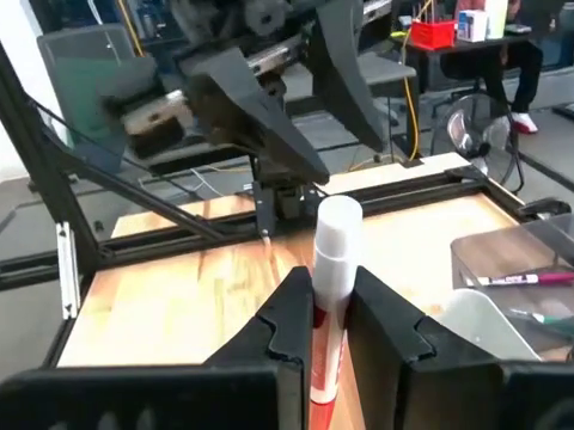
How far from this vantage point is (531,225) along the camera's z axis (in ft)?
1.653

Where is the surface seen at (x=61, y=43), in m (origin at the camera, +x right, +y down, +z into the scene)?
(-1.319, -1.004, 2.262)

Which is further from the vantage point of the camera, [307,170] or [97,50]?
[97,50]

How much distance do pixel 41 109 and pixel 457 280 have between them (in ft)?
2.087

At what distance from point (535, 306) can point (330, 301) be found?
1.652 ft

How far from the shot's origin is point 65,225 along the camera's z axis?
0.630 metres

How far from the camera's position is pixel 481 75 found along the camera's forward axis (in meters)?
2.473

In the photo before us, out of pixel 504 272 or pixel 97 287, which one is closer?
pixel 504 272

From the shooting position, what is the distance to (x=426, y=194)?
728 millimetres

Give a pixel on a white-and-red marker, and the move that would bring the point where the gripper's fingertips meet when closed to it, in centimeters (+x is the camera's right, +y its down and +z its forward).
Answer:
(334,256), offset (-0.2, -0.9, -2.2)

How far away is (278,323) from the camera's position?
71mm

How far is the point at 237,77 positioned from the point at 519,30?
252.1cm

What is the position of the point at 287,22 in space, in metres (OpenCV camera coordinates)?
(0.000, -0.104, 0.207)

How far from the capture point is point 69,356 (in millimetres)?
530

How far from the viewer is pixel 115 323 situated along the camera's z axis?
573 millimetres

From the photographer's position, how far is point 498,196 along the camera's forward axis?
0.687 metres

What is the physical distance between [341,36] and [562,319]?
16.02 inches

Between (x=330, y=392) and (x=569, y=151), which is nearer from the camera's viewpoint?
(x=330, y=392)
